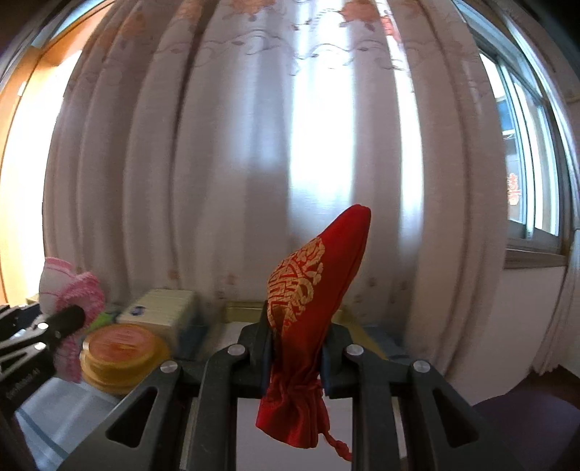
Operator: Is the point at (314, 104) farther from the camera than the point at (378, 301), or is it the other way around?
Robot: The point at (378, 301)
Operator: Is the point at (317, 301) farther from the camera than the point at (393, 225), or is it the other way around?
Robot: The point at (393, 225)
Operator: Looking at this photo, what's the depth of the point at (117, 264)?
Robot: 32 centimetres
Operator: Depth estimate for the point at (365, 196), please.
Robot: 33 centimetres
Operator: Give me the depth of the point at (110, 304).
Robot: 32 centimetres
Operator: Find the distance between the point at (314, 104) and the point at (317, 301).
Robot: 34 centimetres
